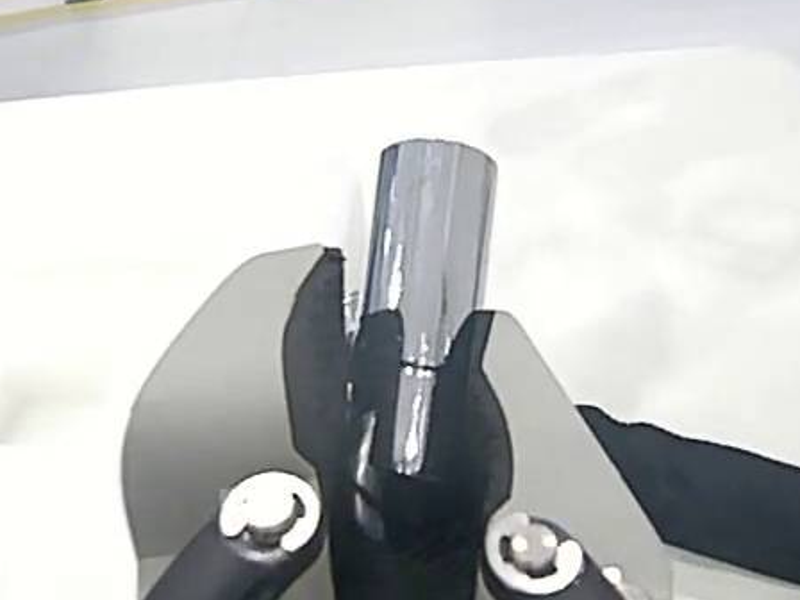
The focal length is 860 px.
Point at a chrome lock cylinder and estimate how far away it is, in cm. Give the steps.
Pixel: (429, 220)
Edges: (362, 298), (472, 312)
Size in pixels = √((472 − 362)² + (312 − 298)²) = 111 px
True size ≈ 1.7 cm
Depth = focal length × true size / size in pixels = 860 × 1.7 / 111 = 13.2 cm
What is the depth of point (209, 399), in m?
0.099
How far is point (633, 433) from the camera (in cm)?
28.6
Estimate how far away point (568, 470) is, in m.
0.102
